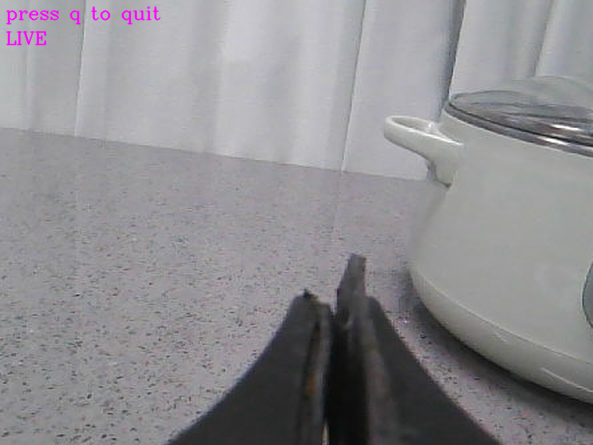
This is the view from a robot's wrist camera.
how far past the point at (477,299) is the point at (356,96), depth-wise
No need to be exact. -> 424 mm
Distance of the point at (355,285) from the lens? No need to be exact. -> 122 mm
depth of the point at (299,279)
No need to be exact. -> 451 mm
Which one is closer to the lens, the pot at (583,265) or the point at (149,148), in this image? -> the pot at (583,265)
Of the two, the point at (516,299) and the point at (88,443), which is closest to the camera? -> the point at (88,443)
